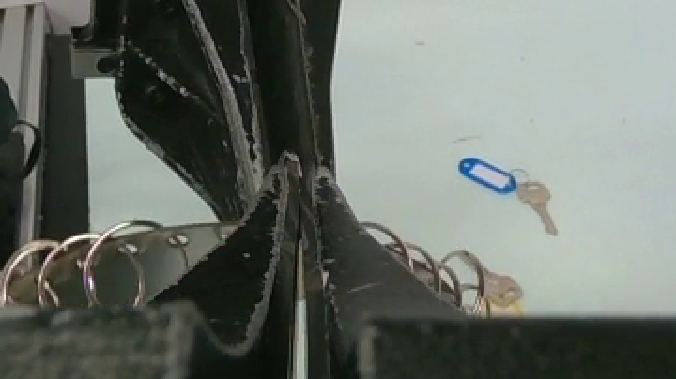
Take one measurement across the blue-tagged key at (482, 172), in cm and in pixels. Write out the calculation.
Real size ≈ 4.9 cm
Edge pixels: (460, 161), (515, 189)
Size in the image = √((515 - 460)² + (189 - 161)²) = 62 px
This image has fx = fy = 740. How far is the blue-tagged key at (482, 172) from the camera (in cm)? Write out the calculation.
Distance from the camera = focal length × real size / size in the image = 740 × 4.9 / 62 = 58.5 cm
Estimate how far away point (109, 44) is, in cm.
22.8
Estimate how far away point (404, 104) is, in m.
0.66
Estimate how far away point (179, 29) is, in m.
0.21
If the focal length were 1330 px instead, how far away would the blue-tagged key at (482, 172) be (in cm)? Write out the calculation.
Distance from the camera = focal length × real size / size in the image = 1330 × 4.9 / 62 = 105.1 cm
